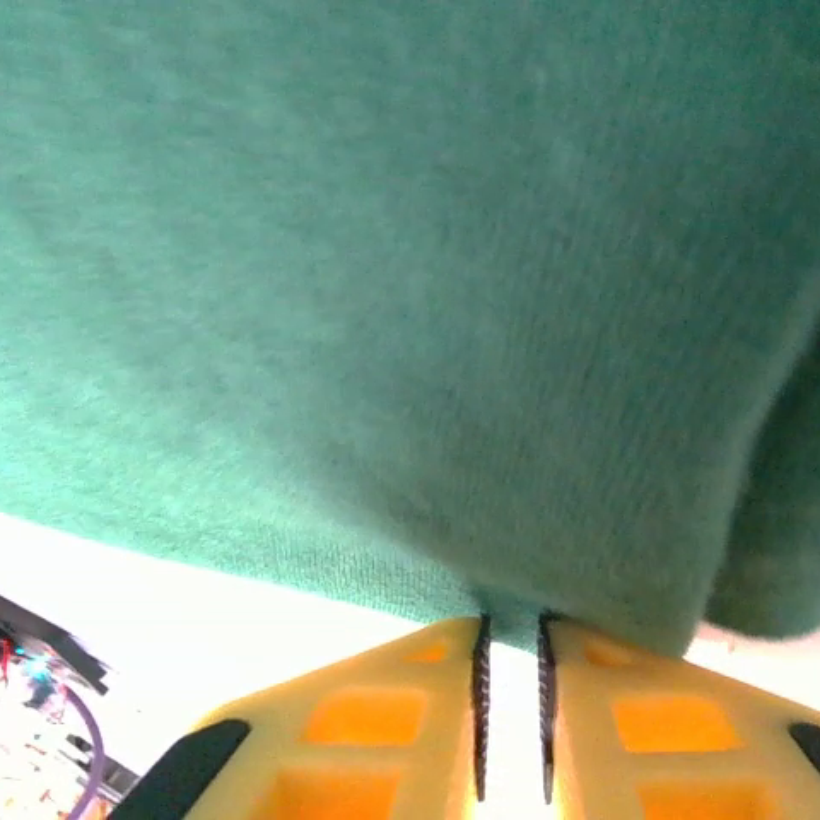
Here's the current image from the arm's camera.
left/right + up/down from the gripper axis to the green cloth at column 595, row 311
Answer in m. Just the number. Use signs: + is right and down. 0.009, -0.048
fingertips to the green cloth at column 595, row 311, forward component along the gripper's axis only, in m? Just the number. 0.005
